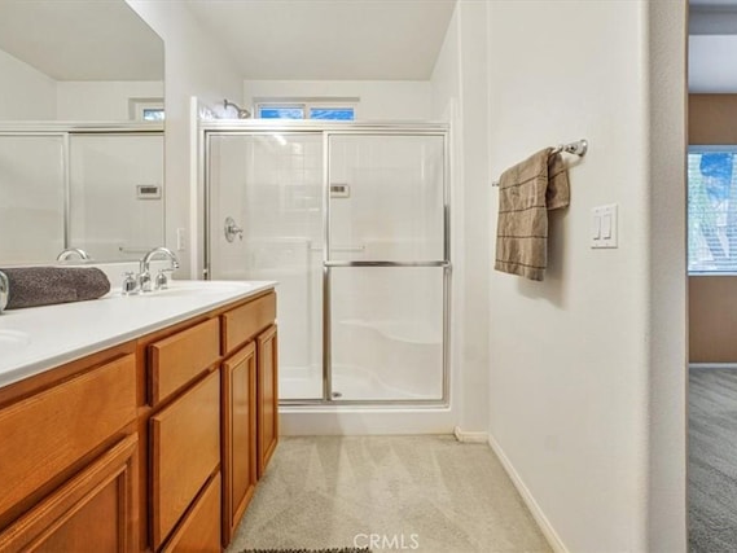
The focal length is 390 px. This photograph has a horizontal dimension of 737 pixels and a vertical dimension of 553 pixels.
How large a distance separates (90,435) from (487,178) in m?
2.08

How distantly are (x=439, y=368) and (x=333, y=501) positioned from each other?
3.60 ft

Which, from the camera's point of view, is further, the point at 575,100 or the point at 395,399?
the point at 395,399

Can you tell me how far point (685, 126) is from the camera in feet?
3.04

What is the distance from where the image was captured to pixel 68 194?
1.44m

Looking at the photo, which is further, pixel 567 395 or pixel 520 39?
pixel 520 39

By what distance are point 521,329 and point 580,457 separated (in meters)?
0.61

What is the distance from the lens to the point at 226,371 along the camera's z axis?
1.30 meters

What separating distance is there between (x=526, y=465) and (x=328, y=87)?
10.9 feet

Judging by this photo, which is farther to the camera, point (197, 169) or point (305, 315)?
point (305, 315)

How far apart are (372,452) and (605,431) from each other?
134 centimetres

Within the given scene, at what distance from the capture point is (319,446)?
2.23 meters

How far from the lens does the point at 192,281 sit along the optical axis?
2185 millimetres

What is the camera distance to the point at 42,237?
135 centimetres

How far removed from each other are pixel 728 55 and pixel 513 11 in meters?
2.32

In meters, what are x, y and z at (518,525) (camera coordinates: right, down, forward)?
(0.60, 0.99, 1.54)

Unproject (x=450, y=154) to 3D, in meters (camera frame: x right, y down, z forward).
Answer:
(0.50, -0.75, 2.38)

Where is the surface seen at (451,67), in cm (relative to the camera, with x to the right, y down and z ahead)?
(54, -135, 251)

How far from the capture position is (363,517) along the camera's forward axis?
63.6 inches

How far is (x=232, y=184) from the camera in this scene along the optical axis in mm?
2790

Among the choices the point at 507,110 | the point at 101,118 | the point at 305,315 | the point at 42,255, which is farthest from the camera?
the point at 305,315

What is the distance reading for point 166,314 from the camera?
0.99m

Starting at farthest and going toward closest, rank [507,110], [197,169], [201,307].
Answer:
1. [197,169]
2. [507,110]
3. [201,307]
